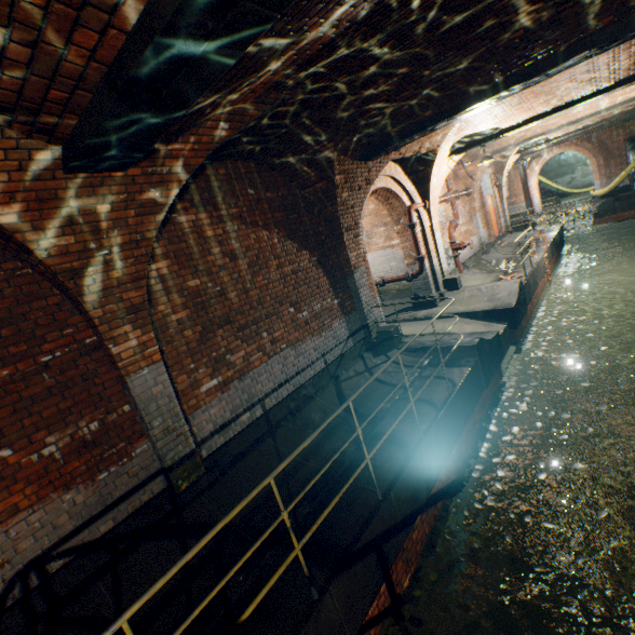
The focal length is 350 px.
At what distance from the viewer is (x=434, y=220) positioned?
36.9 feet

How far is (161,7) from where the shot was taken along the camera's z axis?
5.50ft

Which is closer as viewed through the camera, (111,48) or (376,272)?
(111,48)

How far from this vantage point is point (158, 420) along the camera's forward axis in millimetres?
4303

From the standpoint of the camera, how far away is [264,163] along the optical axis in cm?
611

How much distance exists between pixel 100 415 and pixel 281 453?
8.12 feet

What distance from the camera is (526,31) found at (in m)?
3.96

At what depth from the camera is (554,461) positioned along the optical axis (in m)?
9.63

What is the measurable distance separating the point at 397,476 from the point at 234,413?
2532mm

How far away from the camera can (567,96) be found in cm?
790

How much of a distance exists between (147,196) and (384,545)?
474 centimetres

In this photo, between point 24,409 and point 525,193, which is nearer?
point 24,409

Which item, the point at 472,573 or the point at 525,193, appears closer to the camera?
the point at 472,573

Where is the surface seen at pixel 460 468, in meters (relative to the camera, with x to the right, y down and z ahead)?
(2.41, 2.53, 5.85)

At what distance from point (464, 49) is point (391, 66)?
0.90 metres

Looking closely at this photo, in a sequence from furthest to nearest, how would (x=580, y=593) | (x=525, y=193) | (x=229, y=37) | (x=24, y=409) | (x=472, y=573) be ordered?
(x=525, y=193) → (x=580, y=593) → (x=472, y=573) → (x=24, y=409) → (x=229, y=37)

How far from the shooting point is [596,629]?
630 centimetres

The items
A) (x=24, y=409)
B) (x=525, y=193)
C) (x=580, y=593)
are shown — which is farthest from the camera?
(x=525, y=193)

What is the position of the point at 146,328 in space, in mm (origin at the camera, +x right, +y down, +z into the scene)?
(-2100, 138, 4245)

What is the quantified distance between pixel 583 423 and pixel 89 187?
1387 centimetres

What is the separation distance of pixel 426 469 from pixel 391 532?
1086mm

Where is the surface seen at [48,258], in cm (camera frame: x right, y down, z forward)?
(-261, -57, 334)

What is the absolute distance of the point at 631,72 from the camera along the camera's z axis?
730 cm
